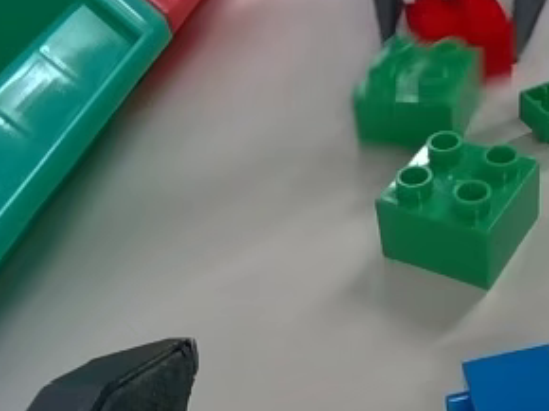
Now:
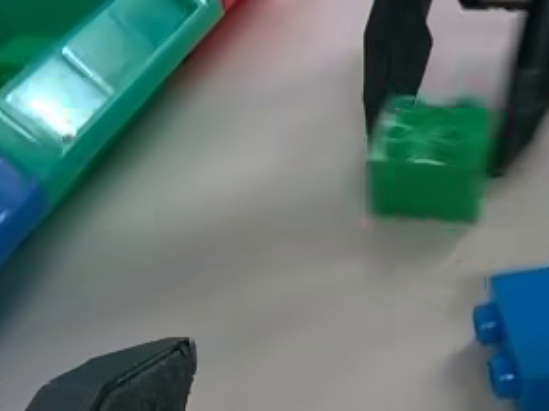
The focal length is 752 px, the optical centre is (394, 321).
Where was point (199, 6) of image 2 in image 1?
[143, 33]
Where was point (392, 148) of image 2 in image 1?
moved
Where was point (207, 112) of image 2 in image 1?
[159, 147]
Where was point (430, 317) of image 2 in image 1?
[401, 397]
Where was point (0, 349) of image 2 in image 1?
out of view
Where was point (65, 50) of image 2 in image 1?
out of view
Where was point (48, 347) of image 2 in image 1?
out of view
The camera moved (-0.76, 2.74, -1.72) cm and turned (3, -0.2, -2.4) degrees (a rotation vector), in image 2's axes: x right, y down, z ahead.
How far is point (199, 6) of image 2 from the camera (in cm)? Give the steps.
Same point in image 1: (143, 33)
Lens distortion: small
Corrected for the turn = (143, 33) rotated by (-3, 0.2, 2.4) degrees = (162, 68)
Shift in y = 68 - 6 = 62 px
Pixels from centre = 68 - 321 = -253 px
Depth = (focal length * move down - pixels from centre * move ahead) / shift = (752 * 2.74 - (-253) * (-1.72)) / 62 = (2060.48 - 435.16) / 62 = 1625.32 / 62 = 26.2 cm
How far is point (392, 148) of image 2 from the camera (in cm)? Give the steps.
Same point in image 1: it moved, so can't triangulate
Depth ≈ 20.6 cm
